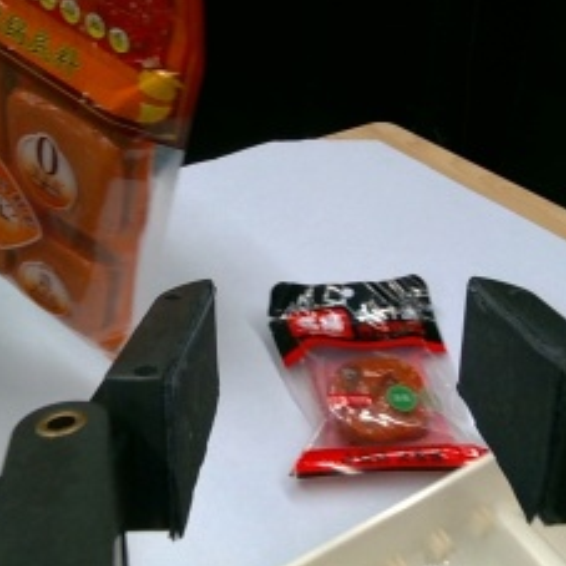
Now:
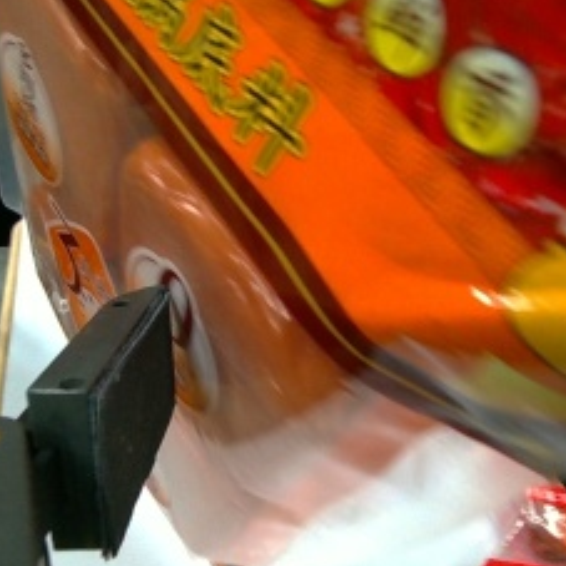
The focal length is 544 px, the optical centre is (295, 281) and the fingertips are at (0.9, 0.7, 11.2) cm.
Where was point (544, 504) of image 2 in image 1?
[343, 404]
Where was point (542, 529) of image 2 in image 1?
[341, 421]
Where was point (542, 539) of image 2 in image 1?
[343, 428]
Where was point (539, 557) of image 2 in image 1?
[344, 441]
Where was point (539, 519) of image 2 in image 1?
[338, 414]
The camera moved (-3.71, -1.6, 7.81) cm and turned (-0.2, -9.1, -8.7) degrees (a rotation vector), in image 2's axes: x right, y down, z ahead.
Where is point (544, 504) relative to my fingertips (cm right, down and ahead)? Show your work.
In image 1: (343, 404)
Lens distortion: small
With the camera's turn undone = (343, 404) rotated by (0.2, 9.1, 8.7) degrees = (412, 418)
Disparity in x = 412 − 544 = -132 px
Pixels from centre = 412 − 295 = 117 px
Depth = (focal length × move right − pixels from centre × move ahead) ÷ disparity = (544 × (-3.71) − 117 × 7.81) ÷ (-132) = (-2018.24 − 913.77) ÷ (-132) = -2932.01 ÷ (-132) = 22.2 cm
Right of the camera ≈ 10.3 cm
Down from the camera ≈ 9.2 cm
Offset = (right, down, depth) − fingertips = (10.3, 9.2, 22.2) − (0.9, 0.7, 11.2) = (9.4, 8.5, 11.0) cm
If I closed now, would that point be between the fingertips? no
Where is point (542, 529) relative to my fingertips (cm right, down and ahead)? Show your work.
In image 1: (341, 421)
Lens distortion: small
With the camera's turn undone = (341, 421) rotated by (0.2, 9.1, 8.7) degrees = (407, 434)
Disparity in x = 407 − 542 = -135 px
Pixels from centre = 407 − 295 = 112 px
Depth = (focal length × move right − pixels from centre × move ahead) ÷ disparity = (544 × (-3.71) − 112 × 7.81) ÷ (-135) = (-2018.24 − 874.72) ÷ (-135) = -2892.96 ÷ (-135) = 21.4 cm
Right of the camera = (x − centre x) × depth ÷ focal length = (542 − 295) × 21.4 ÷ 544 = 9.7 cm
Down from the camera = (y − centre y) × depth ÷ focal length = (529 − 281) × 21.4 ÷ 544 = 9.8 cm
Offset = (right, down, depth) − fingertips = (9.7, 9.8, 21.4) − (0.9, 0.7, 11.2) = (8.8, 9.1, 10.2) cm
If I closed now, would that point be between the fingertips? no
